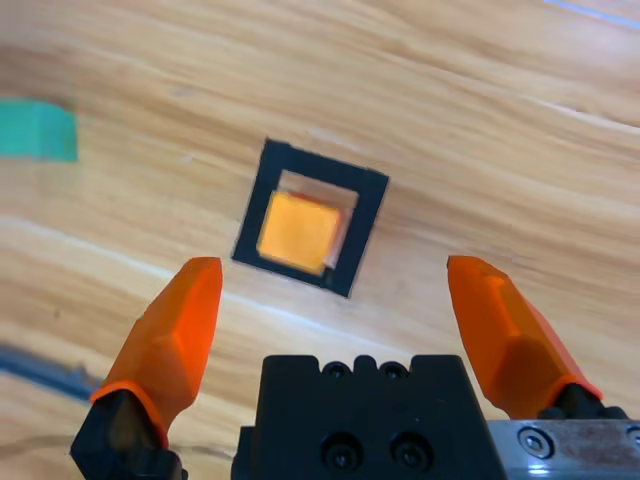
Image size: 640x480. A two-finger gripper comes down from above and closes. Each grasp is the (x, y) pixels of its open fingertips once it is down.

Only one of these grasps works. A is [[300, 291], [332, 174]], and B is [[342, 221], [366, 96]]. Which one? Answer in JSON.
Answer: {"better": "A", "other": "finger_hits_object"}

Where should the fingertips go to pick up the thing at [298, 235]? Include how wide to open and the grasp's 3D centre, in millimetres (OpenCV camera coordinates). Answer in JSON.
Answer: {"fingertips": [[259, 217], [349, 244]], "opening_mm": 63, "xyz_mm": [-11, -12, 264]}

